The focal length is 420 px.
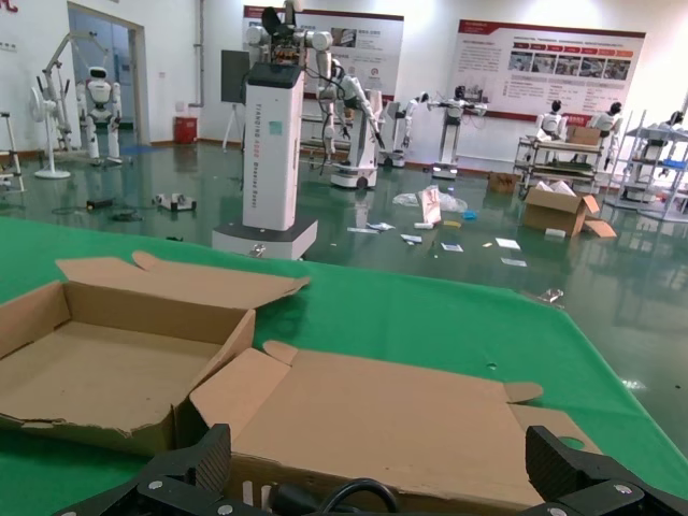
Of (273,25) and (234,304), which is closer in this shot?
(234,304)

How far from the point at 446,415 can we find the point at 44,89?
6.430 m

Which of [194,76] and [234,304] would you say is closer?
[234,304]

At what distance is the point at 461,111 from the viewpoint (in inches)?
264.75

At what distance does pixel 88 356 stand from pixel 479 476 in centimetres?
41.5

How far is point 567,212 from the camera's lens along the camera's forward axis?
4721mm

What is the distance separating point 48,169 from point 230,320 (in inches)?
230.84

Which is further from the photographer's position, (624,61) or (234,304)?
(624,61)

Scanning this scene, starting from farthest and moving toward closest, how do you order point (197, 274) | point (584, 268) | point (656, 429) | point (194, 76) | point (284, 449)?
point (194, 76), point (584, 268), point (197, 274), point (656, 429), point (284, 449)

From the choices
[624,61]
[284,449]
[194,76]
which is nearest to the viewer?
[284,449]

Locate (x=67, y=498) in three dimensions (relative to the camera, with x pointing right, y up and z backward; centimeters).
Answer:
(-20.2, -17.2, -30.1)

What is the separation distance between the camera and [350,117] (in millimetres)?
5704

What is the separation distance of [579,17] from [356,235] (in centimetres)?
526.2

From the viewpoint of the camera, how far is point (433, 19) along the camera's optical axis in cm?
649.6

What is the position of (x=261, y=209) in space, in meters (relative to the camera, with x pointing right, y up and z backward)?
(-0.532, 0.323, -2.655)

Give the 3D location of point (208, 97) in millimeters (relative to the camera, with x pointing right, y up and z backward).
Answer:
(-2365, 2790, -7165)

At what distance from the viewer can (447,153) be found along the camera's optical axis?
6955 mm

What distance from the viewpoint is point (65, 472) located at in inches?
12.64

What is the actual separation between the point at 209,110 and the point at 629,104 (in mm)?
6716

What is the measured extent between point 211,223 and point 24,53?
339.0cm

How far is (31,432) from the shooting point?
0.335 metres

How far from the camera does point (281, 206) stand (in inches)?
103.98

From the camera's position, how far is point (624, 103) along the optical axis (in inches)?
249.52
